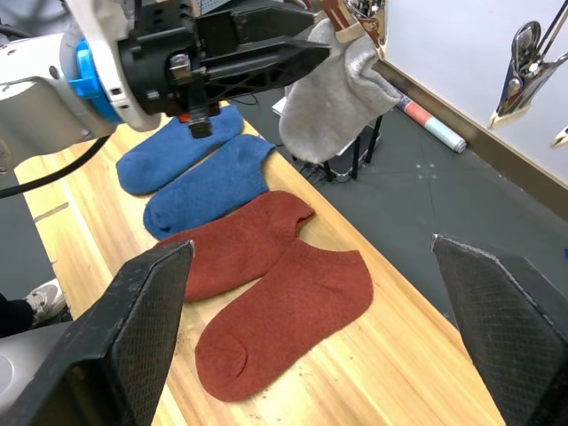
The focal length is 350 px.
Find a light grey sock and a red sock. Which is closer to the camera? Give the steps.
Light grey sock: pixel (330, 104), depth: about 26.3 cm
Red sock: pixel (316, 290), depth: about 34.1 cm
Depths: 26.3 < 34.1
Answer: light grey sock
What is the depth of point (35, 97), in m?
0.185
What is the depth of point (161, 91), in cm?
19.0
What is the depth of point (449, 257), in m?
0.098
